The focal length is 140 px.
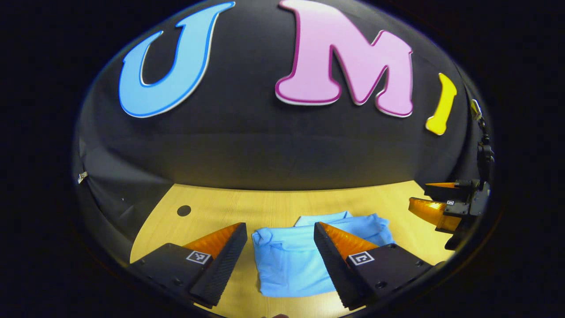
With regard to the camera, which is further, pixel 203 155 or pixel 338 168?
pixel 338 168

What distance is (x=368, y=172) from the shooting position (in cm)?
37.1

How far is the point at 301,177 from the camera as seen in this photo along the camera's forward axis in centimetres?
38.1

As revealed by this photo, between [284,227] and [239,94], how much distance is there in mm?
361

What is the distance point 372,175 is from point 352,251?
1.272 ft

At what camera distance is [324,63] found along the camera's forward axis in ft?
0.561

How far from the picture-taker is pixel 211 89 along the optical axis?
0.196 metres

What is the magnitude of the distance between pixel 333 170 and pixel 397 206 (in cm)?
31.3

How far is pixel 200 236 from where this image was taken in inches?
11.13

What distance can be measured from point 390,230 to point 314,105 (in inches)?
17.16

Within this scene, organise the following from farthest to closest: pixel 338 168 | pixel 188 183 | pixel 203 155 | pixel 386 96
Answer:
pixel 188 183
pixel 338 168
pixel 203 155
pixel 386 96

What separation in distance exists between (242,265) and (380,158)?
465 millimetres

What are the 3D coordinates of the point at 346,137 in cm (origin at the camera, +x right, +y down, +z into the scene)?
(13.9, -6.2, 27.8)

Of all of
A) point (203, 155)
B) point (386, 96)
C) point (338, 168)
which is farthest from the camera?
point (338, 168)

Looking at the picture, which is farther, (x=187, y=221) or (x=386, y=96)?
(x=187, y=221)

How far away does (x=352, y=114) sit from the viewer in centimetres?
23.8

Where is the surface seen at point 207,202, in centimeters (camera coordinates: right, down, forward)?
(-24.4, 14.5, 39.8)

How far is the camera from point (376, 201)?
1.296ft

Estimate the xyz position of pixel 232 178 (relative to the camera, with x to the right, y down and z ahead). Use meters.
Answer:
(-0.140, 0.051, 0.382)

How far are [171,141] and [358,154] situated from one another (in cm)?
46.3

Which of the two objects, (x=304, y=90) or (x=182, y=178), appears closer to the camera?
(x=304, y=90)

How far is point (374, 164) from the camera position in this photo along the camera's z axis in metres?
0.340

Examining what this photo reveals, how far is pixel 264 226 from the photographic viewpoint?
0.340m
